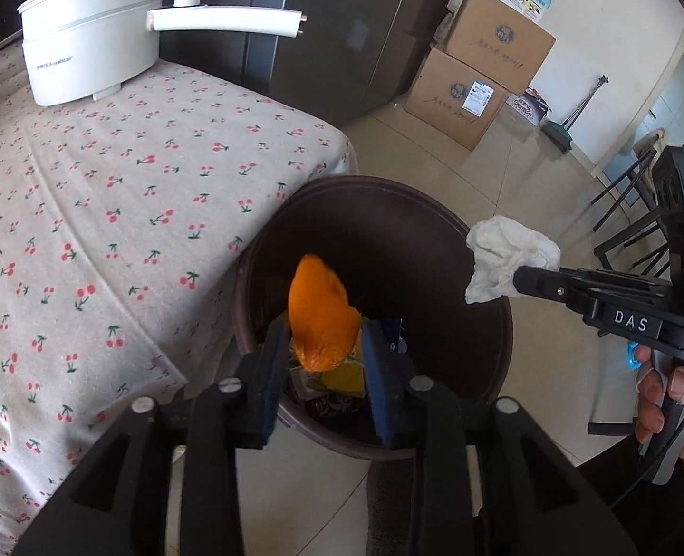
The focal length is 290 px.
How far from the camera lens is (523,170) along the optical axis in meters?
1.130

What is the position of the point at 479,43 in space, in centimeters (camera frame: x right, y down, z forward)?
(49.2, -78.0, 67.4)

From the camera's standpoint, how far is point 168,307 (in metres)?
0.145

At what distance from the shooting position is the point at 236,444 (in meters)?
0.063

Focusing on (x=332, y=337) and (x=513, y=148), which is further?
(x=513, y=148)

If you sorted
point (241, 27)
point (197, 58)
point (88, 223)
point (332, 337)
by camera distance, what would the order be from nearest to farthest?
point (332, 337)
point (88, 223)
point (241, 27)
point (197, 58)

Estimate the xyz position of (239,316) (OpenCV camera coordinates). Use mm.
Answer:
(-67, 26, 185)

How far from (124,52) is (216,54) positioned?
24.4 cm

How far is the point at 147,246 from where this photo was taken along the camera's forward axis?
15.5cm

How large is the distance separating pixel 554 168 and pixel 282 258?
1.908 metres

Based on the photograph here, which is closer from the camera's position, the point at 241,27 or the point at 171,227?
the point at 171,227

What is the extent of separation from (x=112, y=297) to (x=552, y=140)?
8.500 ft

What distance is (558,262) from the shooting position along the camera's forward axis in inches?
6.39

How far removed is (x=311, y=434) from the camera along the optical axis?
0.166 metres

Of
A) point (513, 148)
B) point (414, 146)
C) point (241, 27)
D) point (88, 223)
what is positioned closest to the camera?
point (88, 223)

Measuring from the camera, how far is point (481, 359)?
0.268 meters

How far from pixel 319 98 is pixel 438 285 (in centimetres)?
47.4

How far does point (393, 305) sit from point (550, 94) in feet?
7.959

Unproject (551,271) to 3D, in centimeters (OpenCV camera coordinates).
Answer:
(13.8, -0.2, 15.6)

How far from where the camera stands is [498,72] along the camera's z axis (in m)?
0.731

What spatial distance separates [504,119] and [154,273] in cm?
205.3

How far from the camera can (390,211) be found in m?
0.316

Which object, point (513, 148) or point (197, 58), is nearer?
point (197, 58)
